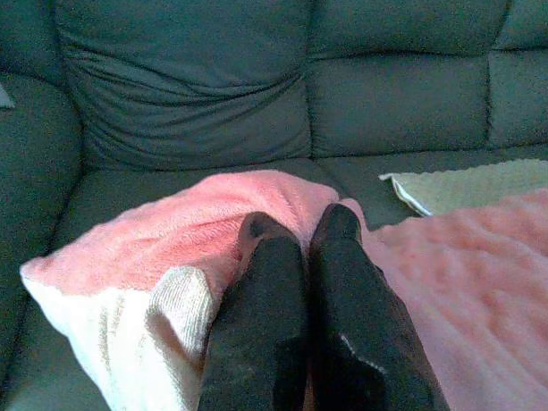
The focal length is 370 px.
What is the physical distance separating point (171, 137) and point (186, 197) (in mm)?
619

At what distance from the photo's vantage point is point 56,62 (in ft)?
2.263

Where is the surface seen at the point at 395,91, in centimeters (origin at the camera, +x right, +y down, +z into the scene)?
(29.5, -27.6, 87.6)

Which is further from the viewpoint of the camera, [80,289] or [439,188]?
[439,188]

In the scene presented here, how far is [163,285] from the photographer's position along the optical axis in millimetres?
68

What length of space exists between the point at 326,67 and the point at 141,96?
429 mm

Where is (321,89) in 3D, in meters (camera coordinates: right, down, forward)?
(0.112, -0.272, 0.852)

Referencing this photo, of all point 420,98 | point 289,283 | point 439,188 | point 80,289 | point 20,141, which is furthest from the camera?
point 420,98

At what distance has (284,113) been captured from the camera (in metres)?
0.812

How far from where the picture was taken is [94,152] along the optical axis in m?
0.713

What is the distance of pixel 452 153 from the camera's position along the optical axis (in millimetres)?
931

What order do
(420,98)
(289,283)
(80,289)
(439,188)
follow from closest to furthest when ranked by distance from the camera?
1. (289,283)
2. (80,289)
3. (439,188)
4. (420,98)

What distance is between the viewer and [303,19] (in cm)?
77.3

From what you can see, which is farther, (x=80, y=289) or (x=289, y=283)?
(x=80, y=289)

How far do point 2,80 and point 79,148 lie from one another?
16.3 centimetres

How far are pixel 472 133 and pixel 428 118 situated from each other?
159mm

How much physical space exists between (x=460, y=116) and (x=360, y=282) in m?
1.018

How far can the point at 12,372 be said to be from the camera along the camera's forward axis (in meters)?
0.372

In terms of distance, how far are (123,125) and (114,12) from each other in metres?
0.196

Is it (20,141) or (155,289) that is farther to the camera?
(20,141)

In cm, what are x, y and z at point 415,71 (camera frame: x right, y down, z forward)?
(35.0, -33.3, 89.2)

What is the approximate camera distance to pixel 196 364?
0.216 feet

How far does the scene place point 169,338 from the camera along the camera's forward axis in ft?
0.220
